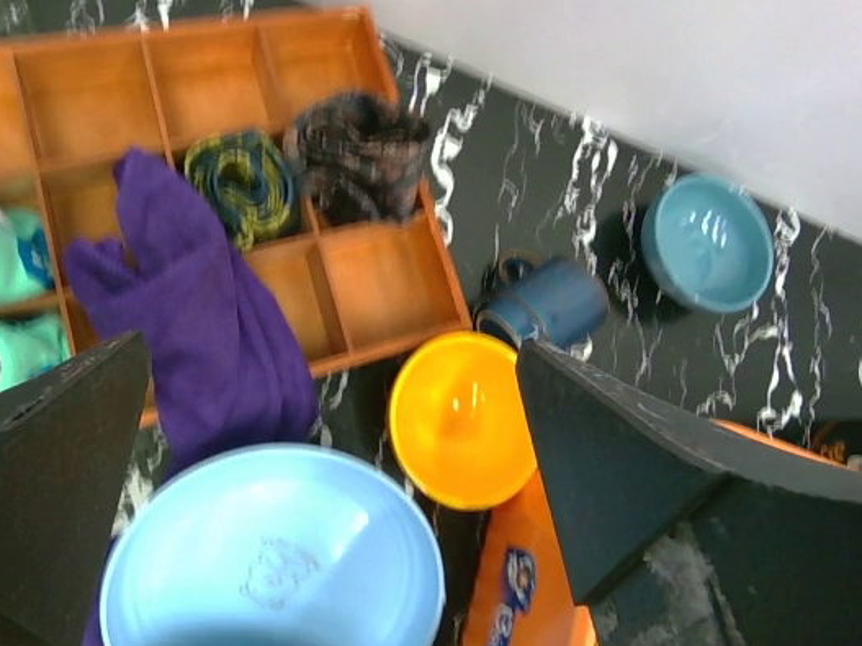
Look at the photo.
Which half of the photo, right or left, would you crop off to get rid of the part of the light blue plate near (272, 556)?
left

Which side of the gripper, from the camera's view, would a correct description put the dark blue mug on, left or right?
right

